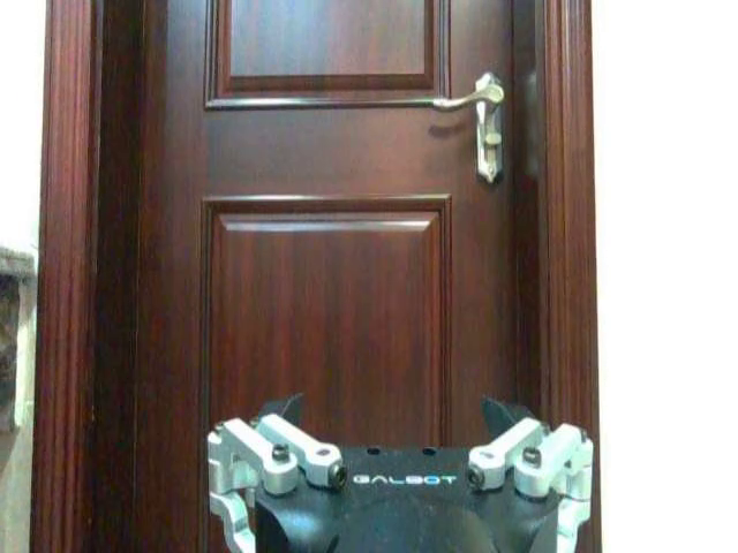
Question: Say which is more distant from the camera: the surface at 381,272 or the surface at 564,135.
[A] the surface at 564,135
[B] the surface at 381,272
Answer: [B]

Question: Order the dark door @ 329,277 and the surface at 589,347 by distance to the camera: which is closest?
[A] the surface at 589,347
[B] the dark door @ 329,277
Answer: [A]

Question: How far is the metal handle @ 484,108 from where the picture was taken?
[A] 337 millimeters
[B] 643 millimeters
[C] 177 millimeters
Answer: [B]

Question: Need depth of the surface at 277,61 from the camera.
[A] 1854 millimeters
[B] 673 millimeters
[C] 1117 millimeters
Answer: [B]

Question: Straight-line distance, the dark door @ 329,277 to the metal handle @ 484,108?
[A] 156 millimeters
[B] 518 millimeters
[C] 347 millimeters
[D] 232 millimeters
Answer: [C]

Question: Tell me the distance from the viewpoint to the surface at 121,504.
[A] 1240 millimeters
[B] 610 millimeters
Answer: [B]

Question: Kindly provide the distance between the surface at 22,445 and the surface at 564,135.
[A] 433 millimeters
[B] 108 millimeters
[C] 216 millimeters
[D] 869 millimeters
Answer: [D]

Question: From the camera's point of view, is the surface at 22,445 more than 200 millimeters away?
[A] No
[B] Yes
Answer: [B]

